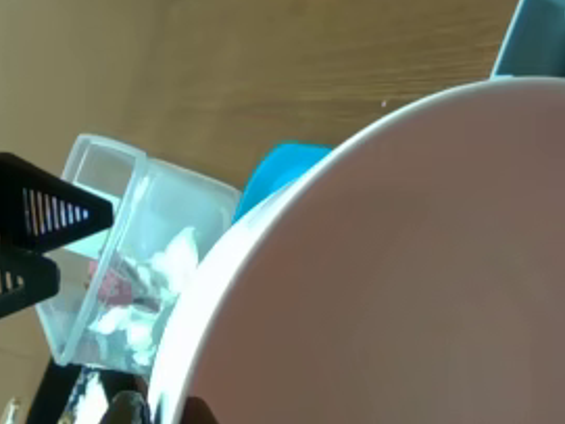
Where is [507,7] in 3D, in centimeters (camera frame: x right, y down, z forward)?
(11.8, -11.0, 38.6)

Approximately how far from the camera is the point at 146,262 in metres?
0.609

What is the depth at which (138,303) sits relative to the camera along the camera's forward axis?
1.937ft

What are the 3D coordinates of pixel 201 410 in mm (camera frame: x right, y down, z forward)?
(-11, 25, 88)

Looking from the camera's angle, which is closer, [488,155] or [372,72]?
[488,155]

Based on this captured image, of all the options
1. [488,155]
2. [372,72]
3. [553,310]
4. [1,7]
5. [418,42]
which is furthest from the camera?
[1,7]

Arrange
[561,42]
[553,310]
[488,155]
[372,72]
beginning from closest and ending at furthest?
[488,155] → [553,310] → [561,42] → [372,72]

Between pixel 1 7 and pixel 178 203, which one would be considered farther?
pixel 1 7

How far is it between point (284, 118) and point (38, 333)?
705 mm

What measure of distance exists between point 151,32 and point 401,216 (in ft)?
3.246

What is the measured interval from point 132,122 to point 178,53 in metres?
0.144

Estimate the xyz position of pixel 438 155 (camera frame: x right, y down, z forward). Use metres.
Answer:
(0.028, -0.011, 0.132)

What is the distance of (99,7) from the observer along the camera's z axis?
3.355 feet

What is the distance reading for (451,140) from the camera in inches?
5.16

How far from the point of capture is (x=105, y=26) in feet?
3.381

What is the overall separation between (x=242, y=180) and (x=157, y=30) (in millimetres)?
552

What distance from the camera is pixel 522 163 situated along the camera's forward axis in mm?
140

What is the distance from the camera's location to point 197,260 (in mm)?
589

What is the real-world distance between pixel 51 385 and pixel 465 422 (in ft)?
2.436

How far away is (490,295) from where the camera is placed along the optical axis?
0.154m

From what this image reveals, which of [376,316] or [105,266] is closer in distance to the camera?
[376,316]

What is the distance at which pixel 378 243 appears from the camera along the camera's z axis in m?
0.139

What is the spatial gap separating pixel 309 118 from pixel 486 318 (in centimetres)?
38.7
